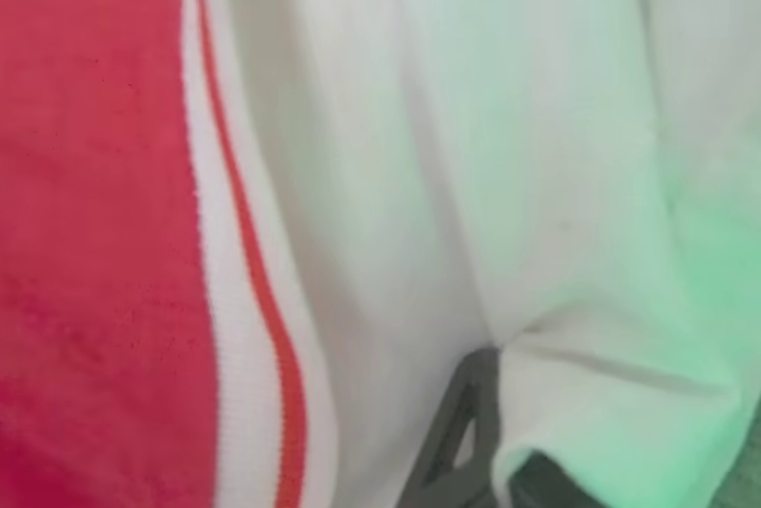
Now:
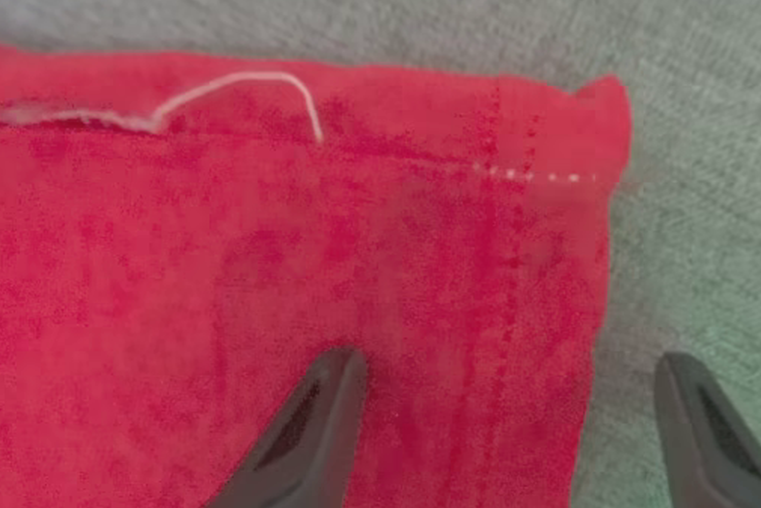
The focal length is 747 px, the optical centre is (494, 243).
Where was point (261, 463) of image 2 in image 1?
on the gripper
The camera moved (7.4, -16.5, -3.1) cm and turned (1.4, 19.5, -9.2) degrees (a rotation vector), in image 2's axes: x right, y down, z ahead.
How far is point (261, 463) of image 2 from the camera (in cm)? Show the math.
Match in image 1: it moves with the camera, so can't triangulate
Depth by eye ≈ 8.3 cm
